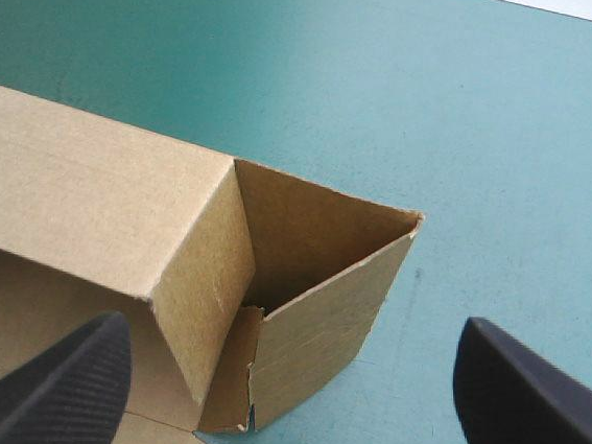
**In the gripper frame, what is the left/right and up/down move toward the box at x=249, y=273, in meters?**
left by 0.03 meters, then down by 0.09 meters

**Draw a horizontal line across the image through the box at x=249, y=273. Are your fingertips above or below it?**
below

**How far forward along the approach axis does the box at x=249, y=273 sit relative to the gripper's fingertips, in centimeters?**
around 22 centimeters

